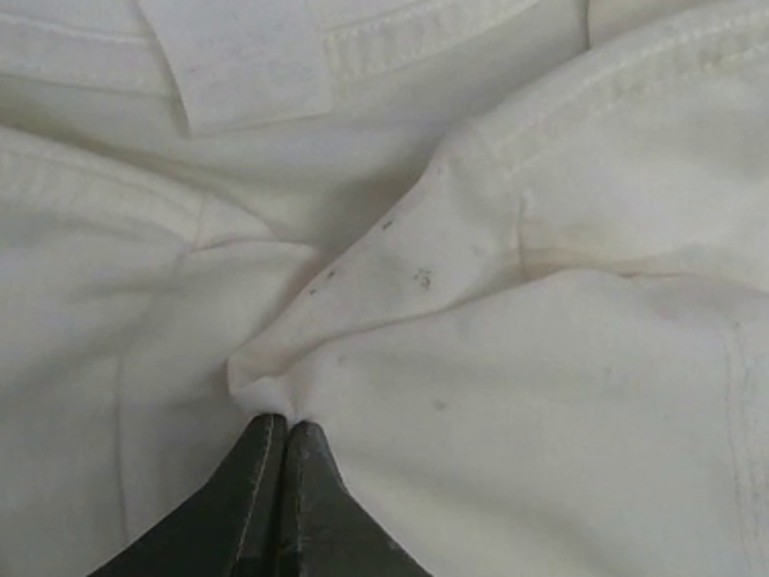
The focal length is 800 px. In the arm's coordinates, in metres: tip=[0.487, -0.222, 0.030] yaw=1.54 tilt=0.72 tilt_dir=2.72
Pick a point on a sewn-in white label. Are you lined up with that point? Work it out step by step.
Sewn-in white label: pixel (239, 37)
Going straight down, the gripper lands at: (278, 424)
Gap right in the picture ≈ -0.006 m
Gap up in the picture ≈ 0.073 m
Picture right, in the arm's axes = (cos(yaw), sin(yaw)) = (cos(1.54), sin(1.54)) = (0.031, 1.000)
Picture up, in the arm's axes = (-sin(yaw), cos(yaw)) = (-1.000, 0.031)
Move = gap right × picture right + gap up × picture up = -0.006 × (0.031, 1.000) + 0.073 × (-1.000, 0.031) = (-0.073, -0.004) m
Target = tip + move = (0.487, -0.222) + (-0.073, -0.004) = (0.414, -0.226) m
Length of the move = √((-0.073)² + (-0.004)²) = 0.073 m
Lined up (within 0.02 m)? 0.073 ≥ 0.02, so no
